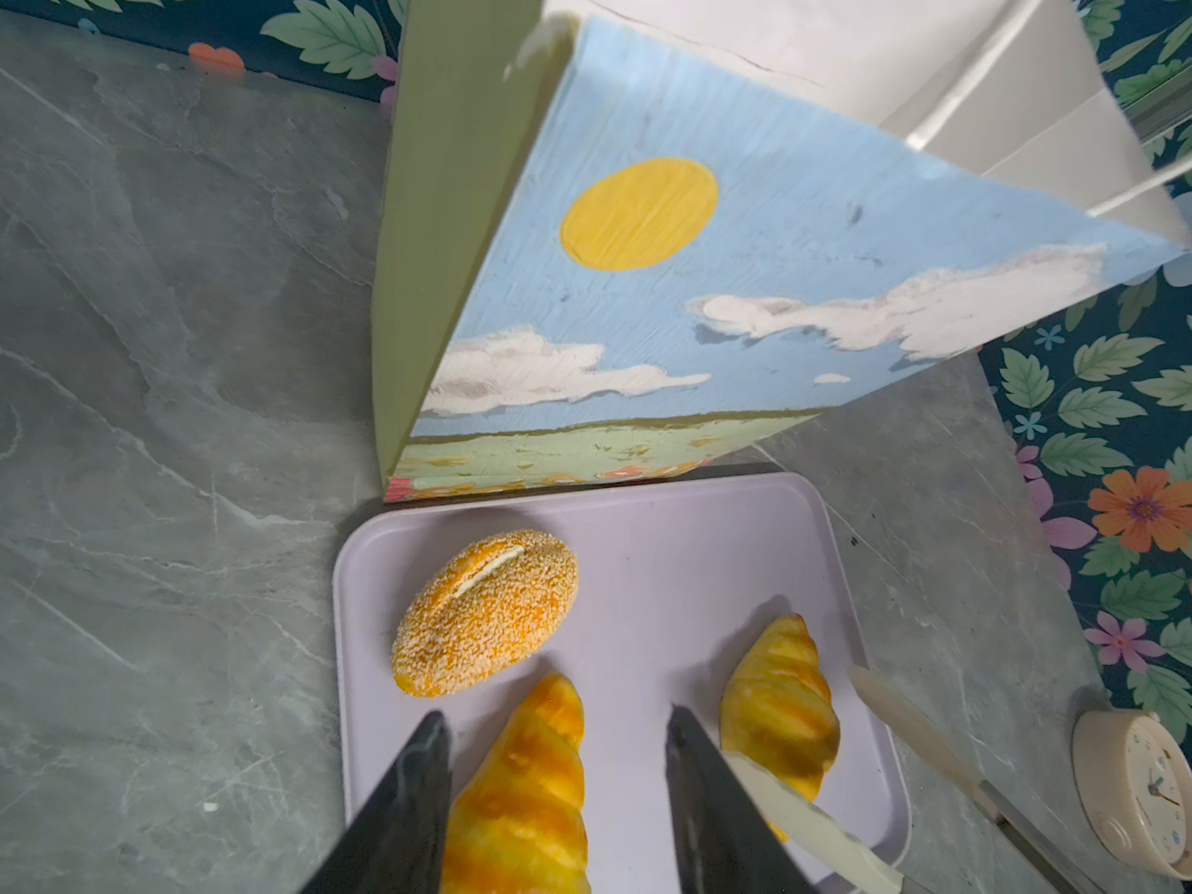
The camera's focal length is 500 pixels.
Comparing the cream clock with the lilac tray, the object at greater depth is the cream clock.
The real width of the seed-speckled bun at (494, 606) is roughly 2.3 inches.
The image puts the seed-speckled bun at (494, 606) at a depth of 9.9 inches.
